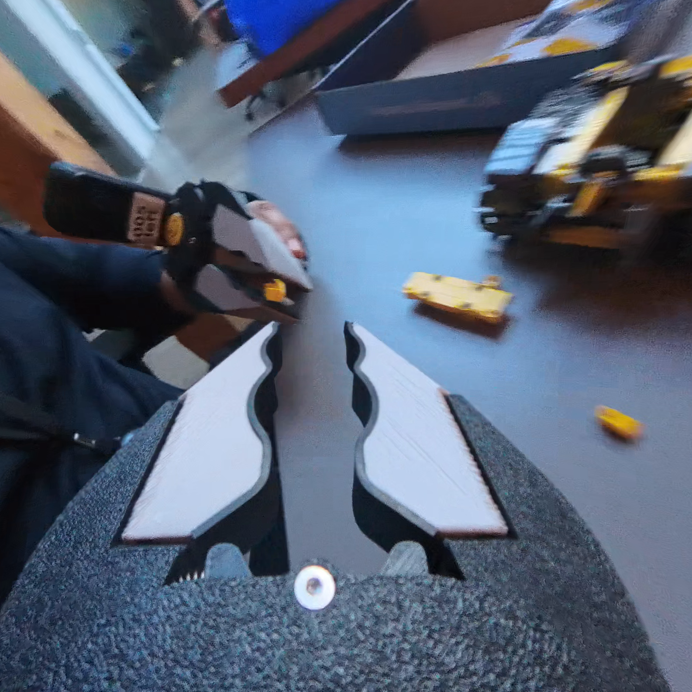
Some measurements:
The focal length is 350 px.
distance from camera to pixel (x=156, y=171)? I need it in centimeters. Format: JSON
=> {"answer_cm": 354.9}
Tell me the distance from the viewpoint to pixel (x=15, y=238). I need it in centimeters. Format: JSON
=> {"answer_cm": 34.4}
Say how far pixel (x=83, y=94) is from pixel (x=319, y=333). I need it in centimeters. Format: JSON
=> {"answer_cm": 478.6}
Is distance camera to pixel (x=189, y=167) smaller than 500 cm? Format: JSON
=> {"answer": true}
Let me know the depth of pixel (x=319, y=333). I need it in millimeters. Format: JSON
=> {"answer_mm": 309}
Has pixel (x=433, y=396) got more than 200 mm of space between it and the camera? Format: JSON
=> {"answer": false}
